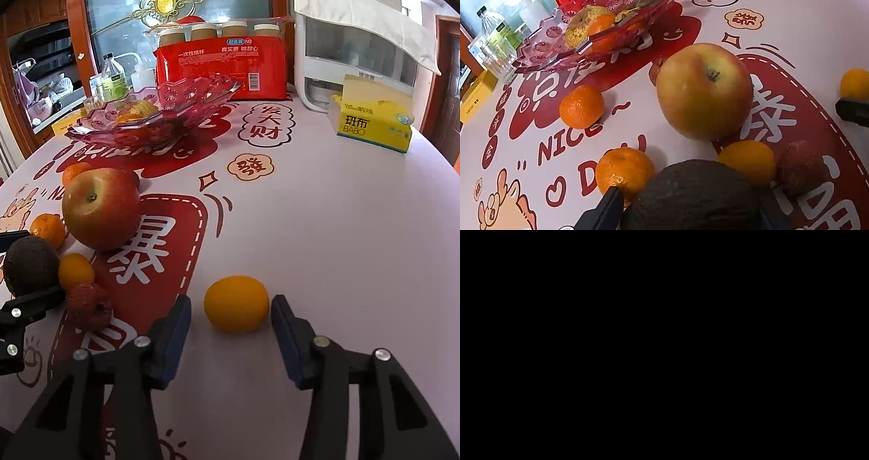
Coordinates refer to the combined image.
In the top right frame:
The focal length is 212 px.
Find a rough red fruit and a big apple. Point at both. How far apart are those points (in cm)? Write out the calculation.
Rough red fruit: pixel (800, 168), depth ≈ 10.3 cm
Big apple: pixel (705, 94), depth ≈ 11.8 cm
Offset across the image ≈ 6.7 cm
Depth offset = 11.8 - 10.3 = 1.5 cm
Straight-line distance = √(offset across the image² + depth offset²) = √(6.7² + 1.5²) = 6.9 cm
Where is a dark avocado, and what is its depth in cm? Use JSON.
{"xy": [689, 213], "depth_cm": 8.7}
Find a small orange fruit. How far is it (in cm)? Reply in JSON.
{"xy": [746, 161], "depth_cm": 11.6}
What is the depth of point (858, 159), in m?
0.117
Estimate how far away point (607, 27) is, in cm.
19.4
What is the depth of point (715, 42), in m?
0.213
